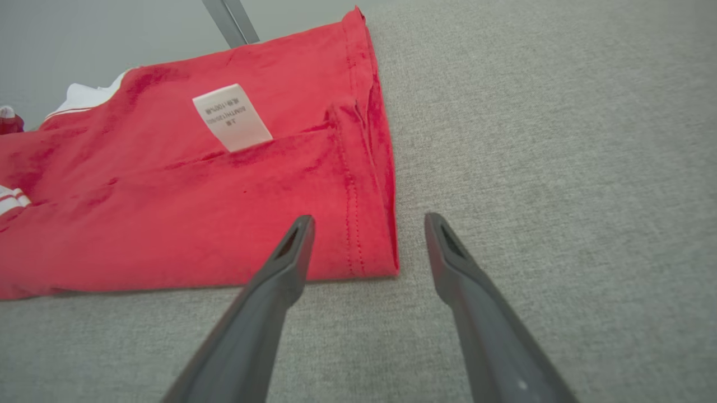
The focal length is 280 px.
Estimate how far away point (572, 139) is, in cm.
13.3
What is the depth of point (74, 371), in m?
0.130
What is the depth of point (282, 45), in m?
0.259
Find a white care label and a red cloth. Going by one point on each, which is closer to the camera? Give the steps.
White care label: pixel (225, 108), depth ≈ 13.5 cm
Red cloth: pixel (163, 211), depth ≈ 15.9 cm
Compare the depths: 13.5 < 15.9
Closer: white care label
